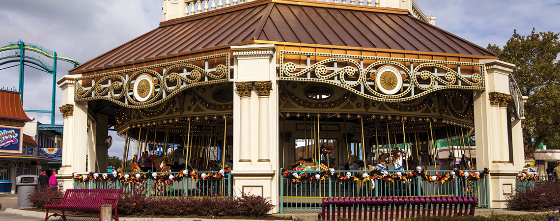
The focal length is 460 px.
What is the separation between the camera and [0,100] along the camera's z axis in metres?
34.9

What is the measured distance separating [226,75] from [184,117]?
15.5ft

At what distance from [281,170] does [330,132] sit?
297 inches

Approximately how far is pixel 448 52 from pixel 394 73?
2452 millimetres

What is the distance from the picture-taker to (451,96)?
58.7 ft

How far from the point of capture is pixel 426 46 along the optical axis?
52.8 feet

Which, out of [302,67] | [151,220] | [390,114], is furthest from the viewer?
[390,114]

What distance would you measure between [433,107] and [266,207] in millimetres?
9226

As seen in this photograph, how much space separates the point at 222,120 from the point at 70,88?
21.6 ft

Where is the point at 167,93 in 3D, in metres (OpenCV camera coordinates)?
(-3.74, -0.56, 15.13)

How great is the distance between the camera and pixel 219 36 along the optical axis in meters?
16.4

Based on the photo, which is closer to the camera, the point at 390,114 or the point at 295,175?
the point at 295,175

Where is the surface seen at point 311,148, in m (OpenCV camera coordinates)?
(1.31, 1.56, 18.91)

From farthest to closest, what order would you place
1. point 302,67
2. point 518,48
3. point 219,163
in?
point 518,48 → point 219,163 → point 302,67

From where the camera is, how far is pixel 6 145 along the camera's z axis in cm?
3453

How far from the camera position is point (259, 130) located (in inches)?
522

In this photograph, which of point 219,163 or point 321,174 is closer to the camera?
point 321,174

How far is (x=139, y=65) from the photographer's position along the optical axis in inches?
626

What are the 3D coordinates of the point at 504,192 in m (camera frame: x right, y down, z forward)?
(7.23, 2.64, 14.70)

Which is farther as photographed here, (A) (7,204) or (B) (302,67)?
(A) (7,204)

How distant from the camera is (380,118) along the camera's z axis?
17.4 metres

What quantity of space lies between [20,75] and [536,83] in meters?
48.8

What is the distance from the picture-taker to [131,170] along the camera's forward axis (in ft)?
60.1
